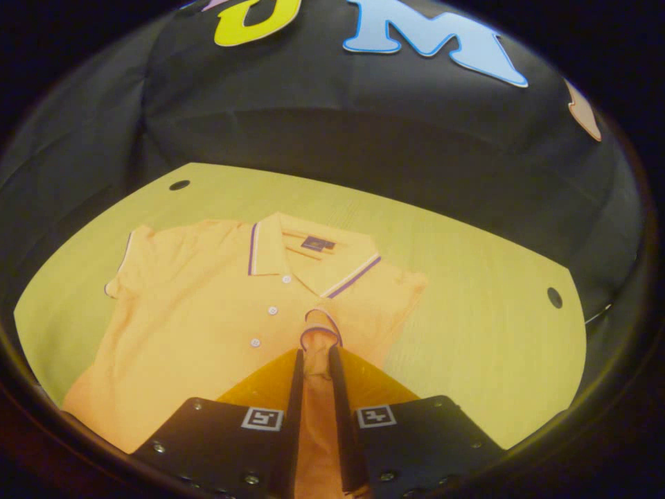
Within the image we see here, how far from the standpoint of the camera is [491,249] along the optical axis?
34.3 centimetres

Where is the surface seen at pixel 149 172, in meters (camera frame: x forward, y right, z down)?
(0.533, -0.627, -0.314)

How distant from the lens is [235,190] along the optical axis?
416 millimetres

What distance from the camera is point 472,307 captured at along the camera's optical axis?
23.5 centimetres

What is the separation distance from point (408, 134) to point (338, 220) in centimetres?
23.4

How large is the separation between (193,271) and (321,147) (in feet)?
1.216

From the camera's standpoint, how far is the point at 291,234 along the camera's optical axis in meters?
0.303

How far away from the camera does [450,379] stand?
16.1 cm

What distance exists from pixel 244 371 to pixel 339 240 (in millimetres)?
217

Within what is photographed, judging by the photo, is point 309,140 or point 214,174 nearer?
point 309,140

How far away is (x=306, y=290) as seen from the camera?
0.231 m

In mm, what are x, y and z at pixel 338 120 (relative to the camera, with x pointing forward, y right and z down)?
(374, 17, -293)

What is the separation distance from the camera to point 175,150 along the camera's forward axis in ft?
1.625

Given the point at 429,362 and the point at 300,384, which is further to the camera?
the point at 429,362

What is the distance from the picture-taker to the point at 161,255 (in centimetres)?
23.5

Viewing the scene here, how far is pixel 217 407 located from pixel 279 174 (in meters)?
0.526

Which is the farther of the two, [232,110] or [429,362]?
[232,110]
